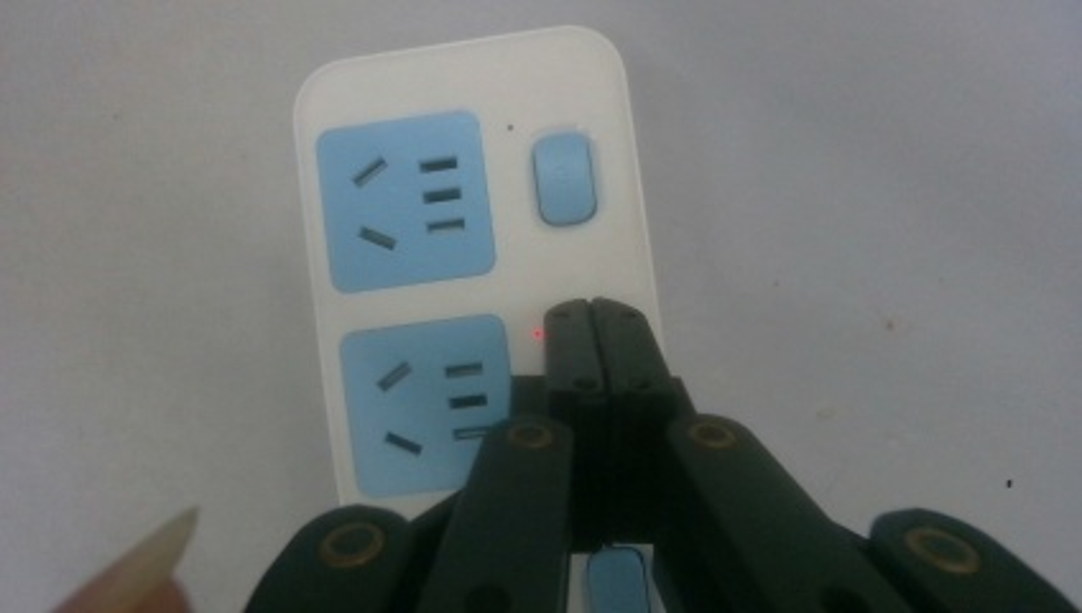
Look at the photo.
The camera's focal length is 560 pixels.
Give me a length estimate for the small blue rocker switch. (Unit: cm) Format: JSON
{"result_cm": 1.8}
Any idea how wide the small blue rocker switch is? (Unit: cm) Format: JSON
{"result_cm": 1.2}
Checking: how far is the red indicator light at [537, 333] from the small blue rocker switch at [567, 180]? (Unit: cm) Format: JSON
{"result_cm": 3.1}
